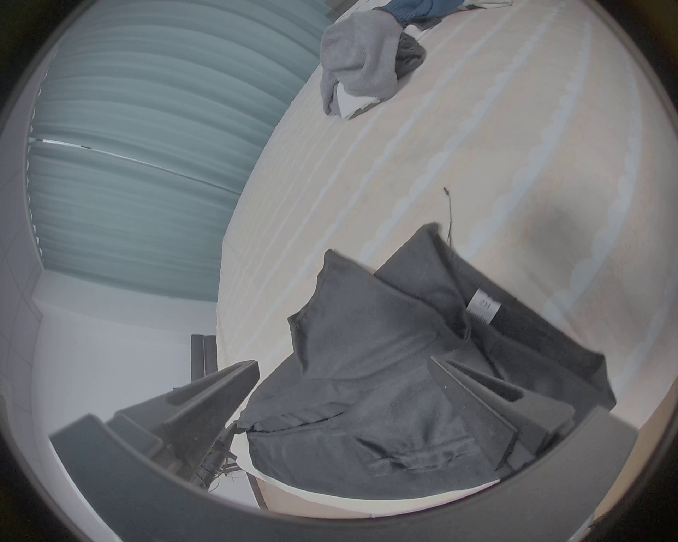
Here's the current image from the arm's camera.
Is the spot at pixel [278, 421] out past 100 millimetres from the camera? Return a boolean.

true

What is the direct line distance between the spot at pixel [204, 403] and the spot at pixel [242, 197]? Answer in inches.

about 49.0 inches

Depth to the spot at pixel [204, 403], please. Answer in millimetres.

about 46 millimetres

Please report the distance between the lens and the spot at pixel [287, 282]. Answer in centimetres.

about 32.8 centimetres

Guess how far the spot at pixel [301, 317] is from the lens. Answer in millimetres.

about 258 millimetres

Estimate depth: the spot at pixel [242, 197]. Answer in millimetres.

about 1034 millimetres

